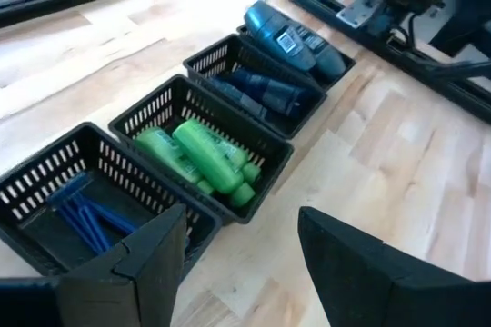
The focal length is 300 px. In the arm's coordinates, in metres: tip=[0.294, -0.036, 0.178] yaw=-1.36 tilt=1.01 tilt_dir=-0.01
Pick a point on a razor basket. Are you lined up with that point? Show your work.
Razor basket: at (5, 195)
Spot straight below the gripper: (159, 308)
Gap right in the picture ≈ -0.138 m
Gap up in the picture ≈ 0.069 m
Picture right, in the arm's axes = (cos(yaw), sin(yaw)) = (cos(-1.36), sin(-1.36)) = (0.209, -0.978)
Picture up, in the arm's axes = (-sin(yaw), cos(yaw)) = (0.978, 0.209)
Move = gap right × picture right + gap up × picture up = -0.138 × (0.209, -0.978) + 0.069 × (0.978, 0.209) = (0.039, 0.149) m
Target = tip + move = (0.294, -0.036) + (0.039, 0.149) = (0.333, 0.113) m
Length of the move = √(0.039² + 0.149²) = 0.154 m
Lined up (within 0.02 m)? 0.154 ≥ 0.02, so no
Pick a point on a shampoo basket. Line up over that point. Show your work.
Shampoo basket: at (273, 173)
Spot straight below the gripper: (159, 308)
Gap right in the picture ≈ 0.092 m
Gap up in the picture ≈ 0.121 m
Picture right, in the arm's axes = (cos(yaw), sin(yaw)) = (cos(-1.36), sin(-1.36)) = (0.209, -0.978)
Picture up, in the arm's axes = (-sin(yaw), cos(yaw)) = (0.978, 0.209)
Move = gap right × picture right + gap up × picture up = 0.092 × (0.209, -0.978) + 0.121 × (0.978, 0.209) = (0.138, -0.065) m
Target = tip + move = (0.294, -0.036) + (0.138, -0.065) = (0.432, -0.101) m
Length of the move = √(0.138² + (-0.065)²) = 0.153 m
Already lined up (within 0.02 m)? 0.153 ≥ 0.02, so no
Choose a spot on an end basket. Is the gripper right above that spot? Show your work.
End basket: at (338, 65)
Spot straight below the gripper: (159, 308)
Gap right in the picture ≈ 0.204 m
Gap up in the picture ≈ 0.311 m
Picture right, in the arm's axes = (cos(yaw), sin(yaw)) = (cos(-1.36), sin(-1.36)) = (0.209, -0.978)
Picture up, in the arm's axes = (-sin(yaw), cos(yaw)) = (0.978, 0.209)
Move = gap right × picture right + gap up × picture up = 0.204 × (0.209, -0.978) + 0.311 × (0.978, 0.209) = (0.347, -0.135) m
Target = tip + move = (0.294, -0.036) + (0.347, -0.135) = (0.641, -0.171) m
Length of the move = √(0.347² + (-0.135)²) = 0.372 m
Lined up (within 0.02 m)? 0.372 ≥ 0.02, so no
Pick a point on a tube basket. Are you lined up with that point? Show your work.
Tube basket: at (205, 62)
Spot straight below the gripper: (159, 308)
Gap right in the picture ≈ 0.019 m
Gap up in the picture ≈ 0.283 m
Picture right, in the arm's axes = (cos(yaw), sin(yaw)) = (cos(-1.36), sin(-1.36)) = (0.209, -0.978)
Picture up, in the arm's axes = (-sin(yaw), cos(yaw)) = (0.978, 0.209)
Move = gap right × picture right + gap up × picture up = 0.019 × (0.209, -0.978) + 0.283 × (0.978, 0.209) = (0.281, 0.041) m
Target = tip + move = (0.294, -0.036) + (0.281, 0.041) = (0.575, 0.005) m
Length of the move = √(0.281² + 0.041²) = 0.284 m
Lined up (within 0.02 m)? 0.284 ≥ 0.02, so no
